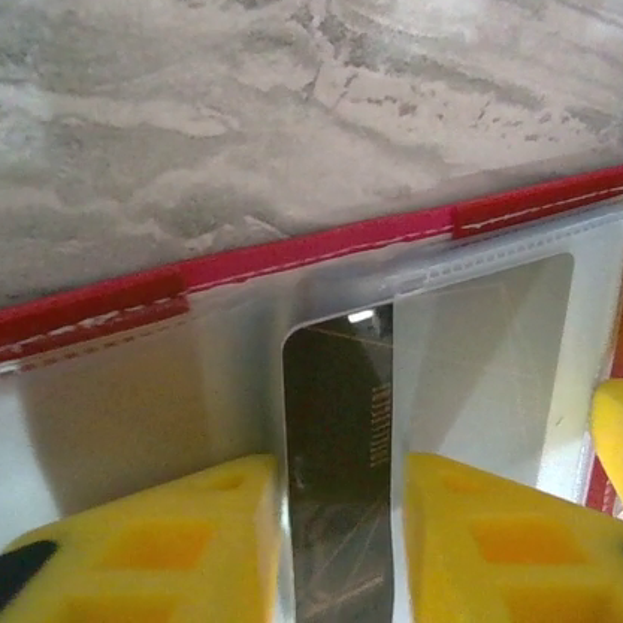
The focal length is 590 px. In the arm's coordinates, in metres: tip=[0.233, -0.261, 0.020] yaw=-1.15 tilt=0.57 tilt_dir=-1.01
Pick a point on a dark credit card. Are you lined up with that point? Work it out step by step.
Dark credit card: pixel (335, 407)
Where the gripper would land: (341, 485)
Error right in the picture: about -0.002 m
Error up in the picture: about 0.016 m
Picture right, in the arm's axes = (cos(yaw), sin(yaw)) = (cos(-1.15), sin(-1.15)) = (0.408, -0.913)
Picture up, in the arm's axes = (-sin(yaw), cos(yaw)) = (0.913, 0.408)
Move = error right * picture right + error up * picture up = -0.002 * (0.408, -0.913) + 0.016 * (0.913, 0.408) = (0.014, 0.008) m
Goal = tip + move = (0.233, -0.261) + (0.014, 0.008) = (0.247, -0.253) m
Length of the move = sqrt(0.014^2 + 0.008^2) = 0.016 m
Lined up (within 0.02 m)? 0.016 < 0.02, so yes
